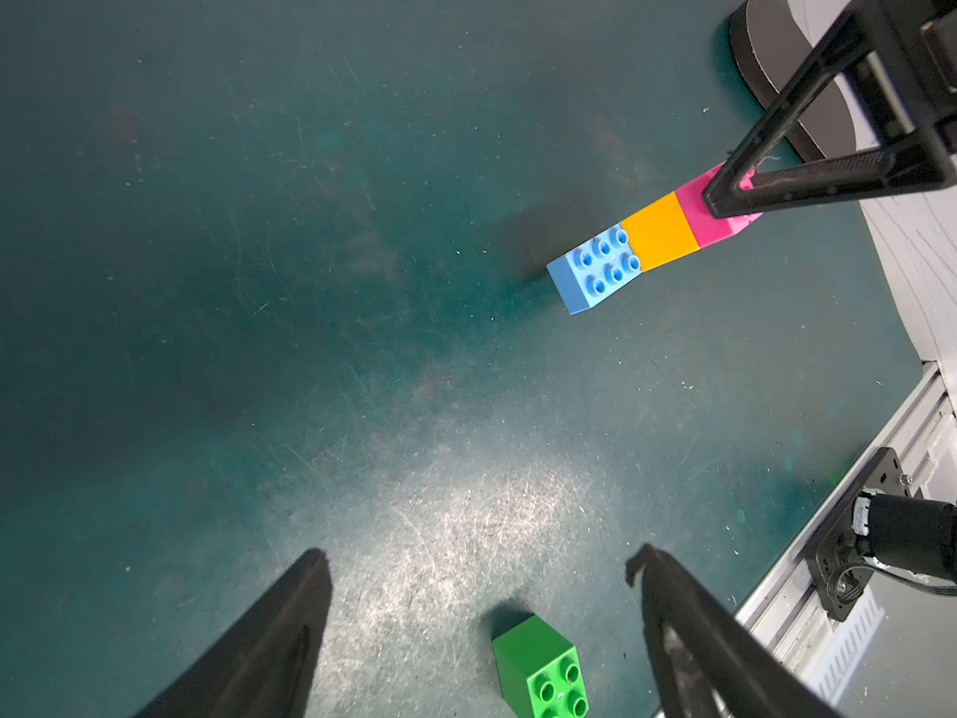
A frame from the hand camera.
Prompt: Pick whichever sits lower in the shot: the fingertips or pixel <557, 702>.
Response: pixel <557, 702>

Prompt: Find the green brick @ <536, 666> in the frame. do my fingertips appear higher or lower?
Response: higher

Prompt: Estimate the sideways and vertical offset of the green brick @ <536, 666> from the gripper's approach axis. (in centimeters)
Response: right: 2.5 centimeters, down: 13.4 centimeters

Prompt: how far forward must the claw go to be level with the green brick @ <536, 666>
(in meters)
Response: 0.049 meters

